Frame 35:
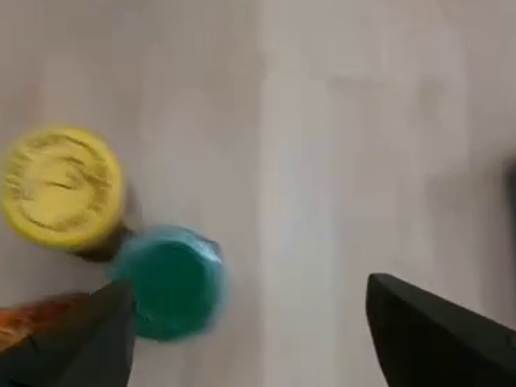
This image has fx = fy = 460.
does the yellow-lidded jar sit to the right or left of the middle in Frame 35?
Left
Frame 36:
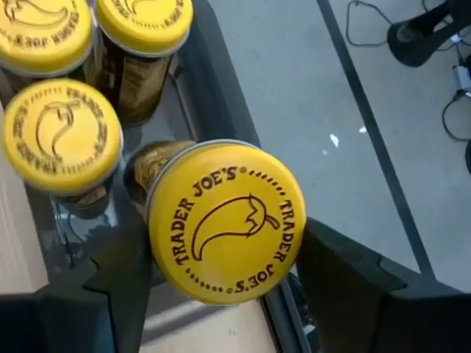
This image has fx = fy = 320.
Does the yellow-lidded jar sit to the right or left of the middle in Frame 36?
Left
